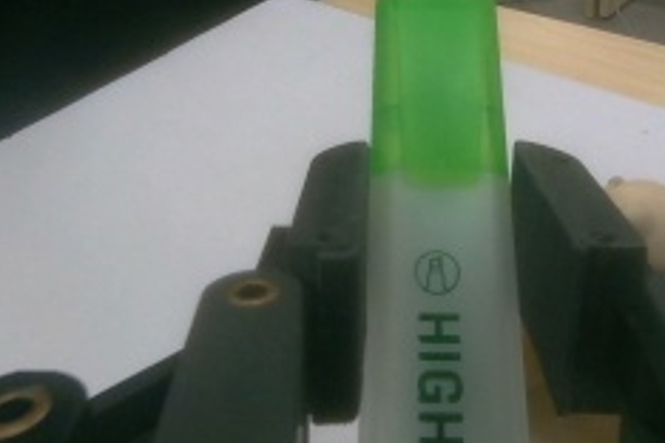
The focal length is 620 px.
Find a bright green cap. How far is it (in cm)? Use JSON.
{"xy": [439, 143], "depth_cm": 8.8}
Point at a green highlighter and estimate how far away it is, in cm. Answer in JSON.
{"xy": [441, 435], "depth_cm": 7.2}
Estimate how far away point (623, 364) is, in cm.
7.1
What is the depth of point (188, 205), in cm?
33.2
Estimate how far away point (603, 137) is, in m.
0.330
